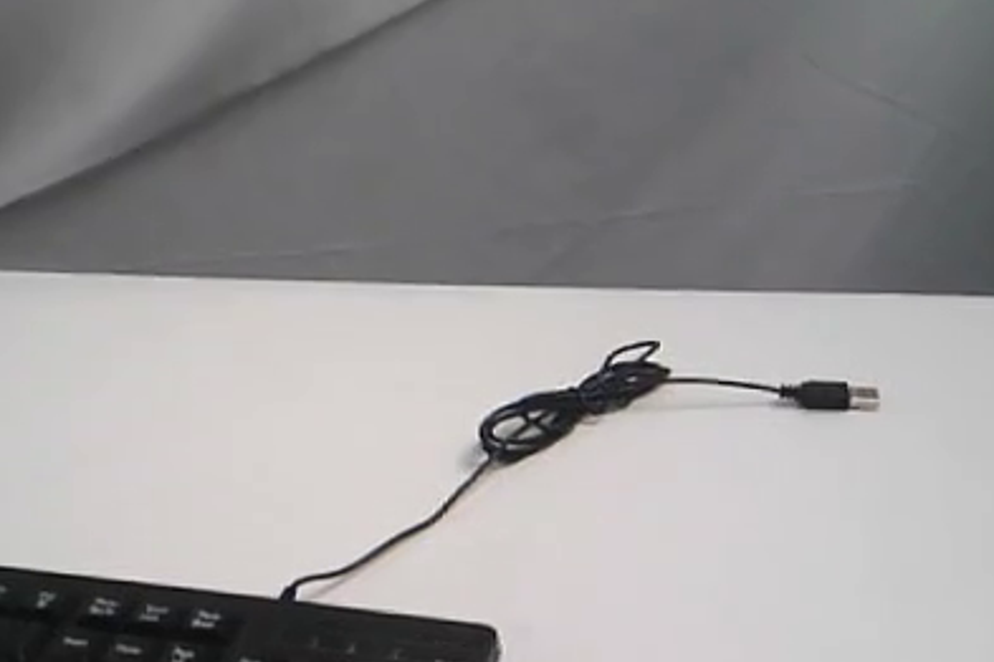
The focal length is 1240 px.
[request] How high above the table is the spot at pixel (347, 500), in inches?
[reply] roughly 0.0 in
